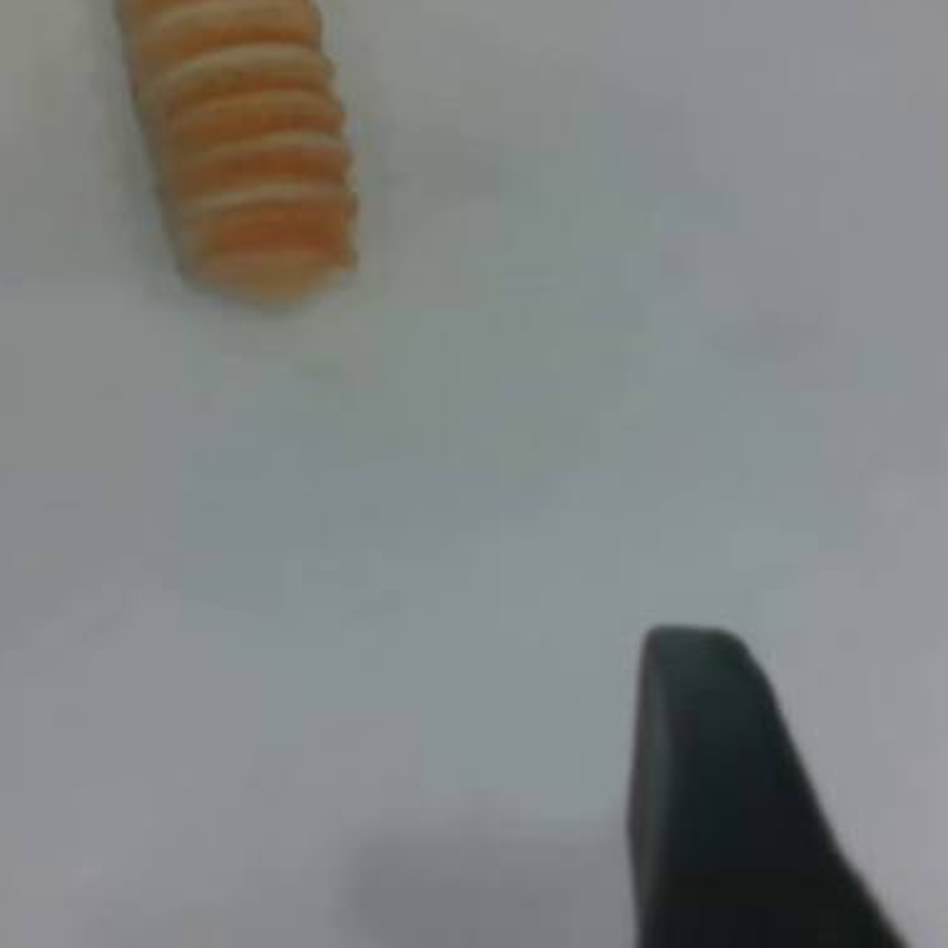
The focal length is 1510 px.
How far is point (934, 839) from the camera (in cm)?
45.1
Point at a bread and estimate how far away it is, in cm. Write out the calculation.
Location: (235, 182)
Endpoints: (135, 111), (331, 65)
Size in pixels = sqrt((331 - 135)**2 + (111 - 65)**2) = 201 px
True size ~ 6.4 cm
Depth = focal length * true size / size in pixels = 1510 * 6.4 / 201 = 48.1 cm
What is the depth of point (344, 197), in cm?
46.6
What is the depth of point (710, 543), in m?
0.473
